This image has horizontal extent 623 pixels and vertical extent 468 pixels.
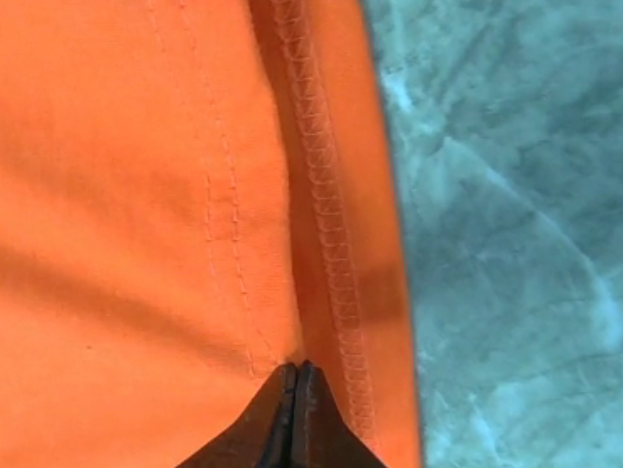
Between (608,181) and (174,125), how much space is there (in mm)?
94

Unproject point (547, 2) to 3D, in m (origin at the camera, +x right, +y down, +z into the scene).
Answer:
(0.045, -0.043, 0.129)

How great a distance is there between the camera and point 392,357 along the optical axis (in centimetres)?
16.2

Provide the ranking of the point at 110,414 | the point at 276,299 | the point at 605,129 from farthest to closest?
the point at 110,414 > the point at 276,299 > the point at 605,129

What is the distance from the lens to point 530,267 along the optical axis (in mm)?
150

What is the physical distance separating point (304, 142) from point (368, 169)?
0.015 meters

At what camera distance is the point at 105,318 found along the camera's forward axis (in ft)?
0.551

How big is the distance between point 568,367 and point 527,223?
40 mm

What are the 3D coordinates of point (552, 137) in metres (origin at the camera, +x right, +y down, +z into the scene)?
(0.050, -0.020, 0.138)

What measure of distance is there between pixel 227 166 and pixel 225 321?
0.128 ft

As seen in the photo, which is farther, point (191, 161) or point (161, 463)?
point (161, 463)

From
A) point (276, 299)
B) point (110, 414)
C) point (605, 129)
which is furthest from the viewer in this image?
point (110, 414)

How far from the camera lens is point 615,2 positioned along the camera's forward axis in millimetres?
127

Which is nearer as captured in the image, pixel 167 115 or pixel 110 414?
pixel 167 115

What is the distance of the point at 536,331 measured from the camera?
156mm

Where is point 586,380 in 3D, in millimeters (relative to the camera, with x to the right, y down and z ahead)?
(68, 36, 159)

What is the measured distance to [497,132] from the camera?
0.139 meters

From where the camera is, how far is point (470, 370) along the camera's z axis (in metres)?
0.163

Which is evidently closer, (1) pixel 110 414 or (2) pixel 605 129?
(2) pixel 605 129

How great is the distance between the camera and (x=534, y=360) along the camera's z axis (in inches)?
6.26

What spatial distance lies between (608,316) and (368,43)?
0.082 metres

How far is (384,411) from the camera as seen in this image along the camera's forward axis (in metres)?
0.168
